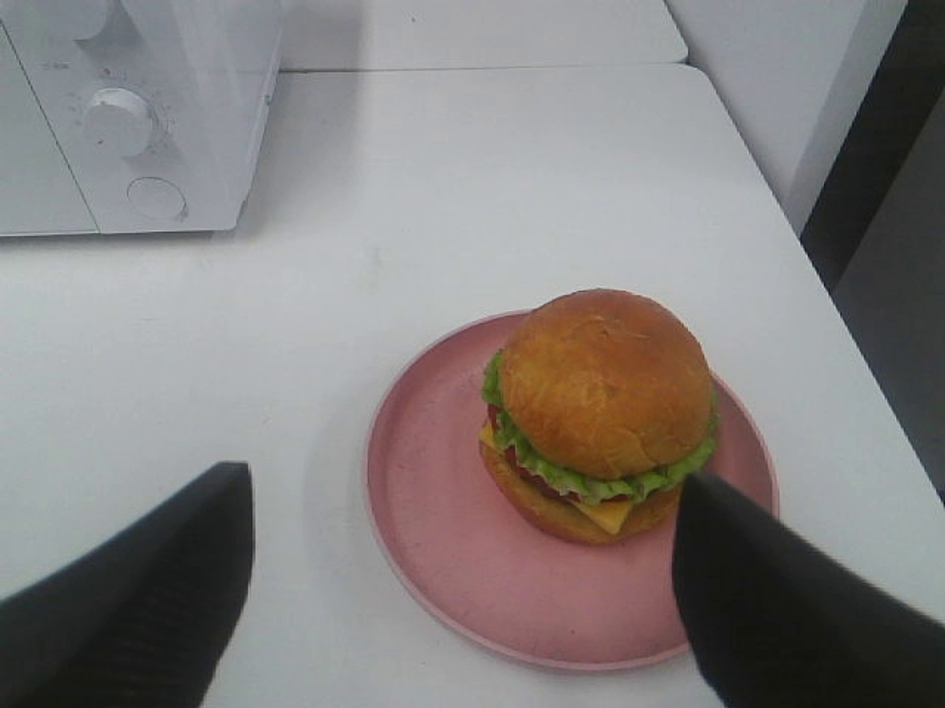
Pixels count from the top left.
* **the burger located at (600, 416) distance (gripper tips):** 20 centimetres.
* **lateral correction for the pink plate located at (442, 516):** Left.
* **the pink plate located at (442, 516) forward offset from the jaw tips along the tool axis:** 21 centimetres.
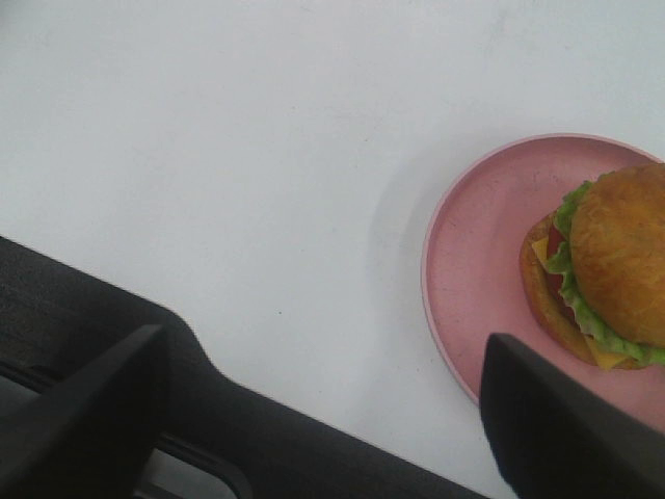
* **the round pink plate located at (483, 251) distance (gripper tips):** 24 centimetres.
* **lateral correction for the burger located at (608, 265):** Right.
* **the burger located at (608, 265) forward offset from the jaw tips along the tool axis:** 13 centimetres.
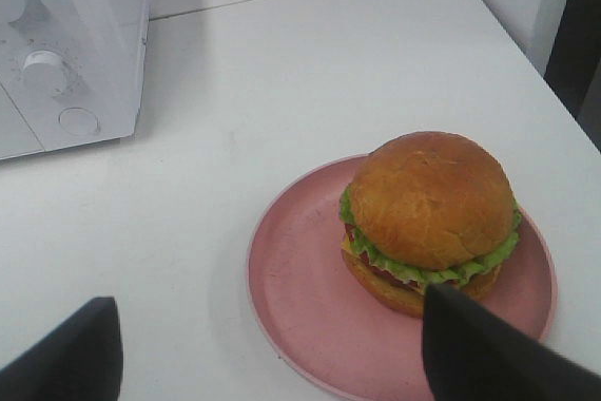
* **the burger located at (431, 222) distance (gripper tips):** 22 centimetres.
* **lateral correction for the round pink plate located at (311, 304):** Right.
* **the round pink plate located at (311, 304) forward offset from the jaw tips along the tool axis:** 23 centimetres.
